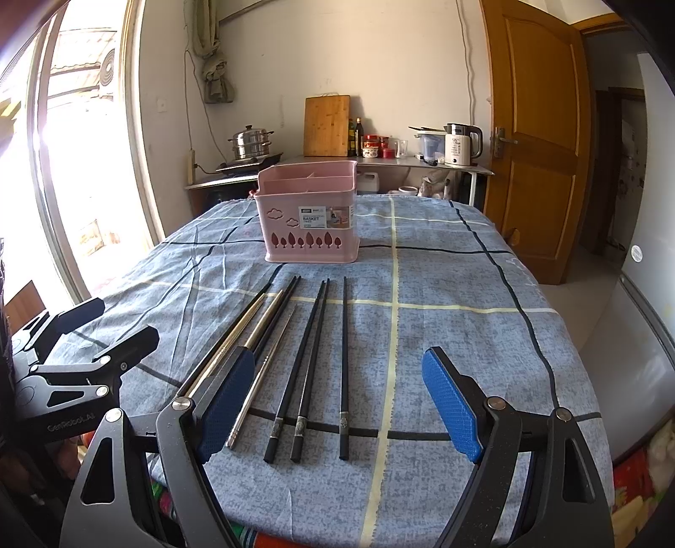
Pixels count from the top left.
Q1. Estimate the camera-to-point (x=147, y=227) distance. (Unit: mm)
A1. ~1288 millimeters.

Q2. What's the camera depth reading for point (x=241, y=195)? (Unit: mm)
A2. ~1569 millimeters.

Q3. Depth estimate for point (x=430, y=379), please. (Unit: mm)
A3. ~103 millimeters.

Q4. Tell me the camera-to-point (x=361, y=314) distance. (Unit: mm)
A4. ~285 millimeters.

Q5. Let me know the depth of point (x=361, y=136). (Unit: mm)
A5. ~1508 millimeters.

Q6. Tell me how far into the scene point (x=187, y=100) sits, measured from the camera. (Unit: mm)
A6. ~1197 millimeters.

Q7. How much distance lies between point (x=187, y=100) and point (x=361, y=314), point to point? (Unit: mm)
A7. ~1858 millimeters.

